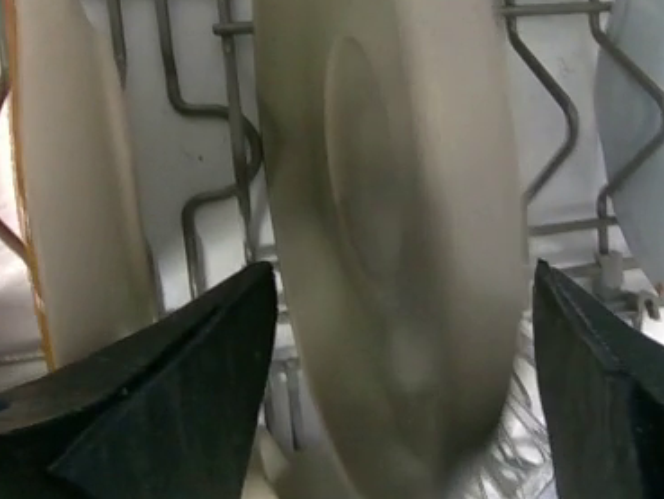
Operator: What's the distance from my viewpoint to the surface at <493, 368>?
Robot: It's about 10.3 cm away.
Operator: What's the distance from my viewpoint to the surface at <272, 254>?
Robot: It's about 21.9 cm away.
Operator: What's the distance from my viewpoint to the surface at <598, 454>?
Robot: It's about 9.0 cm away.
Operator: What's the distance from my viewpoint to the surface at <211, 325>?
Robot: It's about 11.2 cm away.
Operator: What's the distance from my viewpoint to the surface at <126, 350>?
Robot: It's about 10.2 cm away.
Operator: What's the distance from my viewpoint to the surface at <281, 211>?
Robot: It's about 19.9 cm away.
